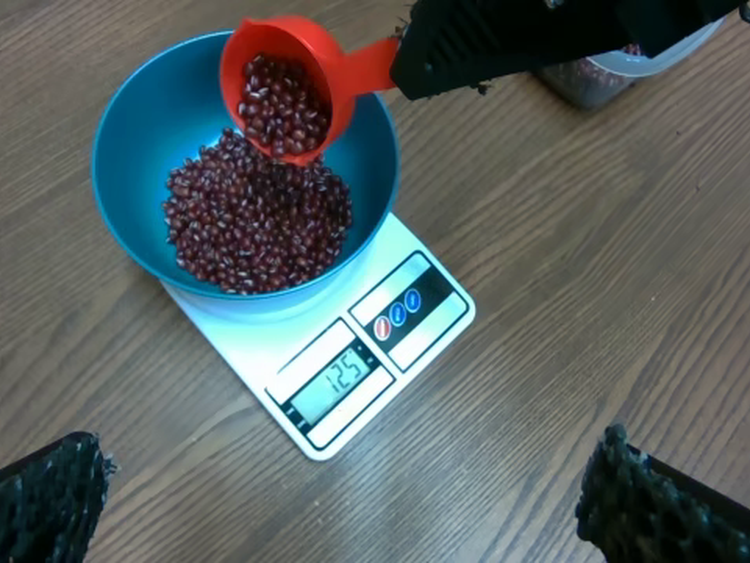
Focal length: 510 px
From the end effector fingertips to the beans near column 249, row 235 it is 23 cm.
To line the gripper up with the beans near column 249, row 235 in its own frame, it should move 6 cm left and 4 cm down.
